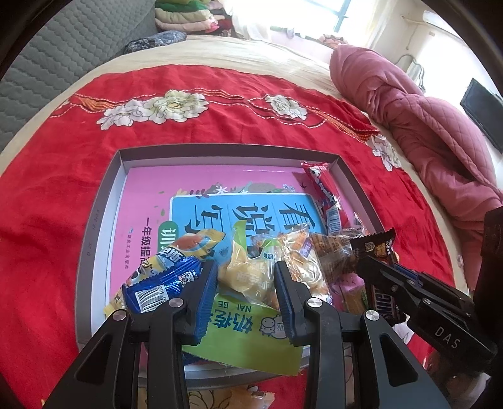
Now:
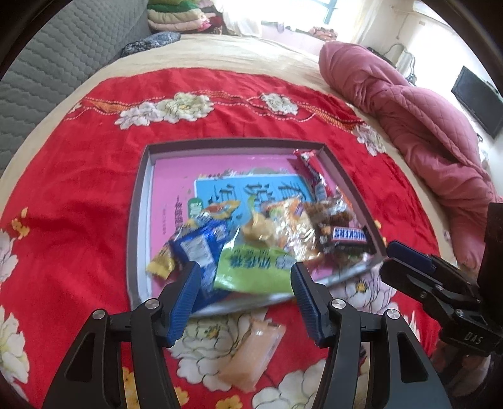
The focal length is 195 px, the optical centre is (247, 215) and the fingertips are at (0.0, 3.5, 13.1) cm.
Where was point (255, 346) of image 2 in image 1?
out of view
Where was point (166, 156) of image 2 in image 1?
[143, 164]
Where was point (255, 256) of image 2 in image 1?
[230, 312]
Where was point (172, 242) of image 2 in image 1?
[127, 288]
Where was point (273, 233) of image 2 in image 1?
[259, 282]
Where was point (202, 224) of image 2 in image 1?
[169, 265]
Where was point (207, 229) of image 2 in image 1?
[173, 274]
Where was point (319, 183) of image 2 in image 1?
[333, 207]
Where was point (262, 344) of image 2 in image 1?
out of view
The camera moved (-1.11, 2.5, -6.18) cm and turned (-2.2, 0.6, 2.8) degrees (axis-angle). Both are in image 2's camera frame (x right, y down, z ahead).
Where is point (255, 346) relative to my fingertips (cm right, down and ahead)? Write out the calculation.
Same point in image 1: out of view, so can't triangulate
Estimated depth: about 15.3 cm
Right of the camera: about 0.8 cm
Down from the camera: about 12.3 cm
Offset = (right, down, depth) - fingertips = (0.8, 12.3, 15.3) - (0.0, 3.5, 13.1) = (0.8, 8.8, 2.2) cm
Would closing now pinch that exact spot? no
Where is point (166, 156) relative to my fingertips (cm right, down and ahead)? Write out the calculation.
Same point in image 1: (143, 164)
Lens distortion: too large to triangulate
Estimated depth: about 26.2 cm
Right of the camera: about -12.0 cm
Down from the camera: about -8.7 cm
Offset = (right, down, depth) - fingertips = (-12.0, -8.7, 26.2) - (0.0, 3.5, 13.1) = (-12.0, -12.2, 13.1) cm
Would closing now pinch that exact spot? no
